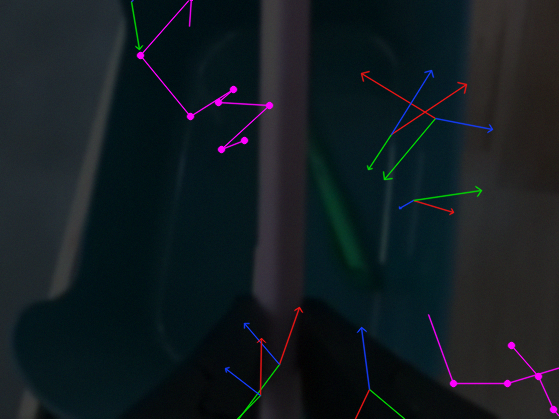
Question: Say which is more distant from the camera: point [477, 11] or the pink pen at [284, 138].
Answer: point [477, 11]

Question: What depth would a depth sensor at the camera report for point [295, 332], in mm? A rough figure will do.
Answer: 104 millimetres

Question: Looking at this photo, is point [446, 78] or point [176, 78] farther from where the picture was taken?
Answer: point [176, 78]

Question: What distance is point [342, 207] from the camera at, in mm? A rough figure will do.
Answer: 311 millimetres

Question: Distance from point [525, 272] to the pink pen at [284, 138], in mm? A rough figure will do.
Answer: 245 millimetres

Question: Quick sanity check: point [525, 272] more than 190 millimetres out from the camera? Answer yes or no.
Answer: yes

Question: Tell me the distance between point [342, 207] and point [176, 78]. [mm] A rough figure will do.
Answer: 137 millimetres

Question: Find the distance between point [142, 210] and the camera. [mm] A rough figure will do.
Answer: 306 millimetres

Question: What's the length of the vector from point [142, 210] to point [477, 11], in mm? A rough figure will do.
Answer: 248 millimetres

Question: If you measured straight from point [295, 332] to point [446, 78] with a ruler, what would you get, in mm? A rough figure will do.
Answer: 180 millimetres

